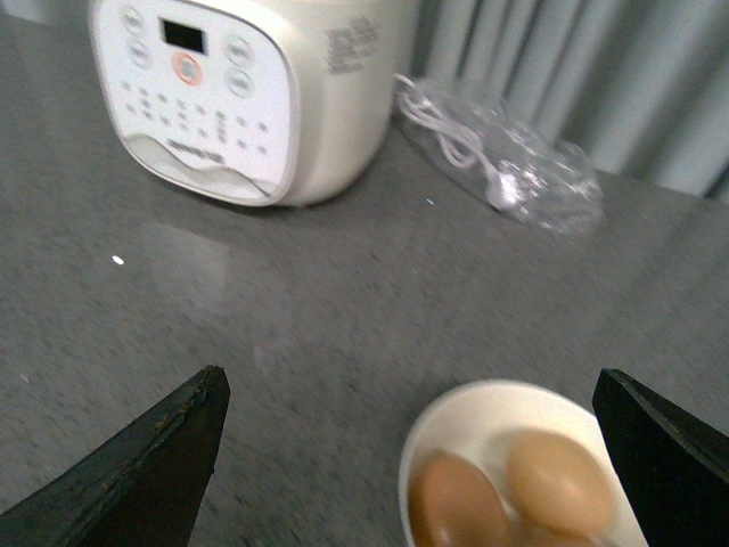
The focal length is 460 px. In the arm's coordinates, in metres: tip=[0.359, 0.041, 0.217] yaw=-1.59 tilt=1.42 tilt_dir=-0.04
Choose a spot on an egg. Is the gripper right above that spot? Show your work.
Egg: pixel (453, 504)
Spot straight below the gripper: below the picture
Error right in the picture ≈ 0.041 m
Error up in the picture ≈ 0.023 m
Picture right, in the arm's axes = (cos(yaw), sin(yaw)) = (cos(-1.59), sin(-1.59)) = (-0.019, -1.000)
Picture up, in the arm's axes = (-sin(yaw), cos(yaw)) = (1.000, -0.019)
Move = error right · picture right + error up · picture up = 0.041 · (-0.019, -1.000) + 0.023 · (1.000, -0.019) = (0.022, -0.041) m
Goal = tip + move = (0.359, 0.041) + (0.022, -0.041) = (0.381, 0.000) m
Length of the move = √(0.022² + (-0.041)²) = 0.047 m
Lined up (within 0.02 m)? 0.047 ≥ 0.02, so no
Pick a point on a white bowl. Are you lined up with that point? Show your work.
White bowl: pixel (472, 422)
Spot straight below the gripper: below the picture
Error right in the picture ≈ 0.058 m
Error up in the picture ≈ 0.066 m
Picture right, in the arm's axes = (cos(yaw), sin(yaw)) = (cos(-1.59), sin(-1.59)) = (-0.019, -1.000)
Picture up, in the arm's axes = (-sin(yaw), cos(yaw)) = (1.000, -0.019)
Move = error right · picture right + error up · picture up = 0.058 · (-0.019, -1.000) + 0.066 · (1.000, -0.019) = (0.065, -0.059) m
Goal = tip + move = (0.359, 0.041) + (0.065, -0.059) = (0.424, -0.018) m
Length of the move = √(0.065² + (-0.059)²) = 0.088 m
Lined up (within 0.02 m)? 0.088 ≥ 0.02, so no
